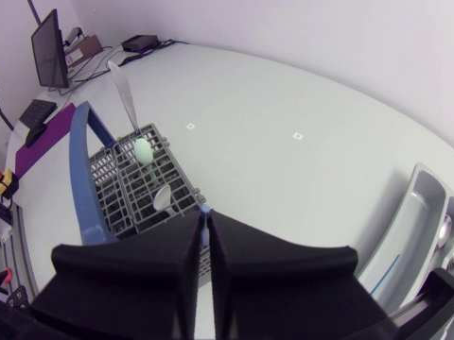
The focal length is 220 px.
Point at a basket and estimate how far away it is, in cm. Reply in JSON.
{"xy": [130, 193], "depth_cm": 24.0}
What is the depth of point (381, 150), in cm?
33.0
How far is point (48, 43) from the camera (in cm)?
69.7
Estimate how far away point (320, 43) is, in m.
0.473
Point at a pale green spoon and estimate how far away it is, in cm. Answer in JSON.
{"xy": [143, 149], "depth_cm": 25.5}
